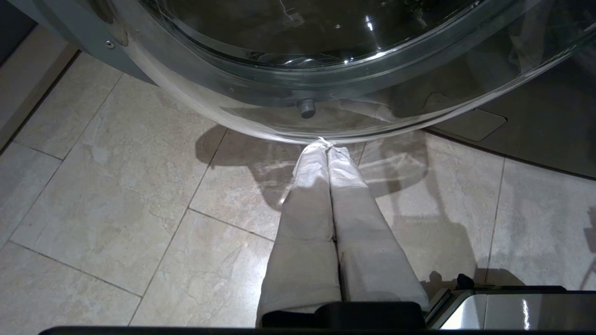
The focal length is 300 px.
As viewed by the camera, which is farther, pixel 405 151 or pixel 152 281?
pixel 405 151

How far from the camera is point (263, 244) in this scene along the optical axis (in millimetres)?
663

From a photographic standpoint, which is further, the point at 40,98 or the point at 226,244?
the point at 40,98

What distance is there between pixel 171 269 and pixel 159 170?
231 millimetres

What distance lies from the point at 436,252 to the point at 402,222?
0.314ft

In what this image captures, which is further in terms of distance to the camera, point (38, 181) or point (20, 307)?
point (38, 181)

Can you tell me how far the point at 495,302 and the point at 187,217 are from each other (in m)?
0.589

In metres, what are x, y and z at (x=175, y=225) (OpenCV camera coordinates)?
(-0.274, 0.121, 0.677)

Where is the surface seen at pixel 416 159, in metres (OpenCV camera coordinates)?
(0.289, -0.030, 0.732)

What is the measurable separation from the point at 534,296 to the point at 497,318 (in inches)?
2.39

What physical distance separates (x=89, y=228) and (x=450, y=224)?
0.813m

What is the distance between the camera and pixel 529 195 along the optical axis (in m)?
0.701

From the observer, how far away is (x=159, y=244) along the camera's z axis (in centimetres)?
66.3

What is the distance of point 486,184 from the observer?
711 millimetres

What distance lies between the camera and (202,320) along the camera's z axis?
2.011 feet

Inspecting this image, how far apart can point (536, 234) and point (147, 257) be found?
2.832 feet

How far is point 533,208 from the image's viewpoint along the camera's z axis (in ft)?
2.266

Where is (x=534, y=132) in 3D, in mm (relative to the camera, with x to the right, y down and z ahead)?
(490, -80, 616)

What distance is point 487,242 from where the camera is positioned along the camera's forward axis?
2.181 feet

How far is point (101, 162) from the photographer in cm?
72.9

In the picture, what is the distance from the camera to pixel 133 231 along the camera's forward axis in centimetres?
67.4
